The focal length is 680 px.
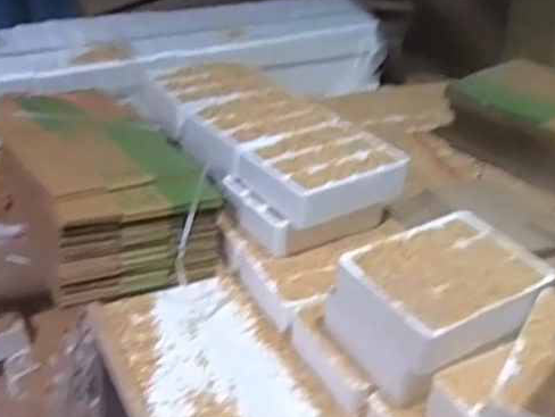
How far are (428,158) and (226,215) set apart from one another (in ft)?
1.611

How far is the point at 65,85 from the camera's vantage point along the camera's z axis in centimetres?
150.5

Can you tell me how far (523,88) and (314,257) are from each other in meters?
0.603

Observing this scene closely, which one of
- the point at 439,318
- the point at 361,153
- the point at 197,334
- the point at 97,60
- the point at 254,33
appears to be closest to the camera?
the point at 439,318

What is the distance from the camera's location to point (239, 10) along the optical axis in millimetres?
1884

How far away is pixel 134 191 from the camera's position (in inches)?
45.34

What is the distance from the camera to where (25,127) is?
124.3 centimetres

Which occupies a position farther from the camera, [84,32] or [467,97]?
[84,32]

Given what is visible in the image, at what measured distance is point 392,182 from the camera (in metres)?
1.188

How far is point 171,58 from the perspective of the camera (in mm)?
1568

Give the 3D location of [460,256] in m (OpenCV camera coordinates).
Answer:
(0.252, 0.066, 0.932)

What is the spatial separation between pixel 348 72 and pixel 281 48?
9.22 inches

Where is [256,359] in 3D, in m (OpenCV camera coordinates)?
(-0.032, 0.233, 1.043)

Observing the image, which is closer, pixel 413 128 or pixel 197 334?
pixel 197 334

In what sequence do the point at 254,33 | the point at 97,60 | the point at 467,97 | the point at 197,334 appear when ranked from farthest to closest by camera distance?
the point at 254,33
the point at 97,60
the point at 467,97
the point at 197,334

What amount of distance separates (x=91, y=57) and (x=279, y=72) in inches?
18.24

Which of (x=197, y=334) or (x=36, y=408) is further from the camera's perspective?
(x=36, y=408)

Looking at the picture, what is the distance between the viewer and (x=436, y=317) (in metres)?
0.824

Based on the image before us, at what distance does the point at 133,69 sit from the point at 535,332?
1.116 meters

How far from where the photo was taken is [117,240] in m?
1.080

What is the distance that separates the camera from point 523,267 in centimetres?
92.0

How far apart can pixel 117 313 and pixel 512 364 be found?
2.046ft

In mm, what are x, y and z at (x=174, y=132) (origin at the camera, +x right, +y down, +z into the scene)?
(-202, -150, 1340)
